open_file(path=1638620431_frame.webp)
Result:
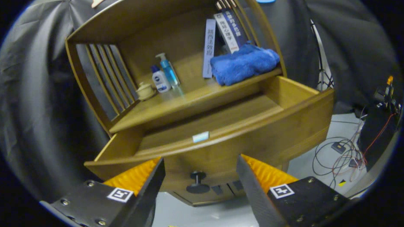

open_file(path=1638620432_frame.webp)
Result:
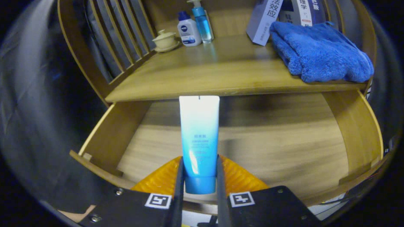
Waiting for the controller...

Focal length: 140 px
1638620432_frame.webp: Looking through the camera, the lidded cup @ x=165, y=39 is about 36 centimeters away.
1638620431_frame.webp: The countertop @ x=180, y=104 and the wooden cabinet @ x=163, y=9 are 42 centimeters apart.
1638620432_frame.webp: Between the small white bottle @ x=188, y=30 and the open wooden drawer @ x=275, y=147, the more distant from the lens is the small white bottle.
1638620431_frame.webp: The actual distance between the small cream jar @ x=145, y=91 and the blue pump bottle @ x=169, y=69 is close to 15 centimeters.
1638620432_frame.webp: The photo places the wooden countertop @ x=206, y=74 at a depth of 23 centimeters.
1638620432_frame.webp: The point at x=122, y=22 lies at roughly 27 centimeters from the camera.
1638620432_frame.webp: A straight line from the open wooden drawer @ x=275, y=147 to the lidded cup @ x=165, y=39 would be 43 centimeters long.
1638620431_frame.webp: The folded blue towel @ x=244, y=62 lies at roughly 33 centimeters from the camera.
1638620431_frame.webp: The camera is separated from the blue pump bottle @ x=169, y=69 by 59 centimeters.
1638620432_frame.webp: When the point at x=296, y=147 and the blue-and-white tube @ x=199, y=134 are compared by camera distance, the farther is the point at x=296, y=147.
